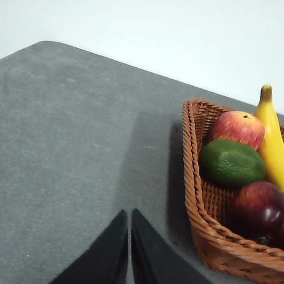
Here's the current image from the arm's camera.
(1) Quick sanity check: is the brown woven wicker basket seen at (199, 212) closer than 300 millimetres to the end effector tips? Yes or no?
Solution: Yes
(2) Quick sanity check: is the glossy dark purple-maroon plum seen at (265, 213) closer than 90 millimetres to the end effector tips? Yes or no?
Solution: No
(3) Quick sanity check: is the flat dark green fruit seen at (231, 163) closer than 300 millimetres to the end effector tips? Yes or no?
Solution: Yes
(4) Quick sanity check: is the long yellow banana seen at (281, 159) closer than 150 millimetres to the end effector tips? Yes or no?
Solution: No
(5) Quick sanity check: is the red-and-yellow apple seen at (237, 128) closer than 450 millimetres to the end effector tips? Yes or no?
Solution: Yes
